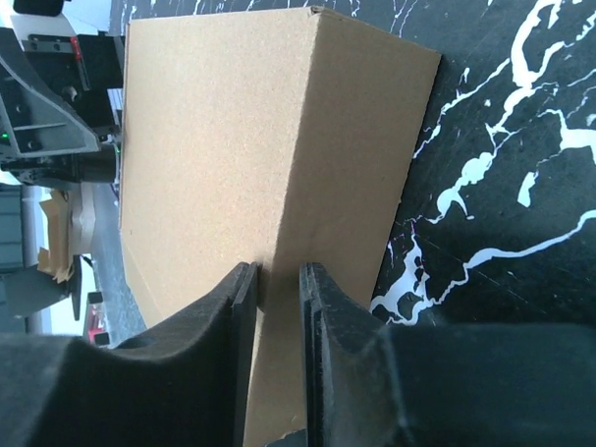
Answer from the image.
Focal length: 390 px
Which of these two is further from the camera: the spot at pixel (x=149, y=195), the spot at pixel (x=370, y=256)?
the spot at pixel (x=149, y=195)

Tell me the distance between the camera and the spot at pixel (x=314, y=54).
11.8 centimetres

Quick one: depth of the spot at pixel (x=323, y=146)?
13.3 centimetres

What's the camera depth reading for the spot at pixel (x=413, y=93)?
14.7 centimetres

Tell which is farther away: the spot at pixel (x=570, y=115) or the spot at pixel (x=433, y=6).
the spot at pixel (x=433, y=6)

